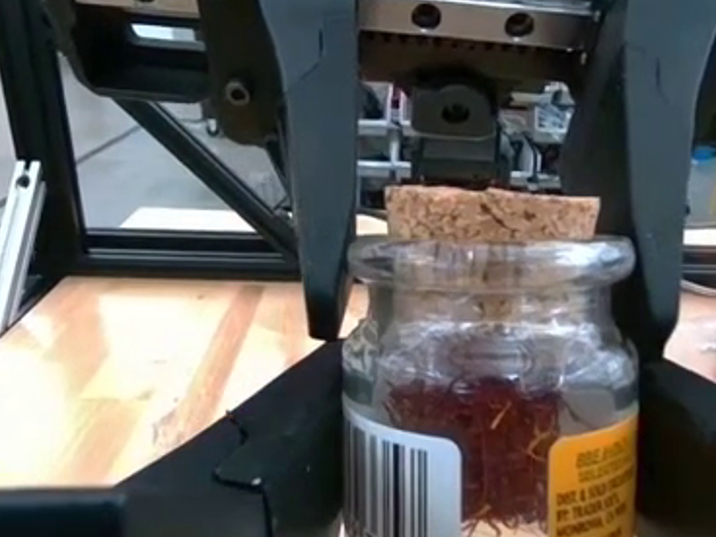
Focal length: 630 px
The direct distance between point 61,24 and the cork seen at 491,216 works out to 11.7 cm.
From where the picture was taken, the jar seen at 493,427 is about 7.2 cm away.
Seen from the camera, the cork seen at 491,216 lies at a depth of 7.9 cm.
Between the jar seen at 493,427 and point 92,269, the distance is 58.8 cm.
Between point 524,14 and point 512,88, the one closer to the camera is point 524,14.
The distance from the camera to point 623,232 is 9.4 cm.
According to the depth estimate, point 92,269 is 60.0 cm from the camera.
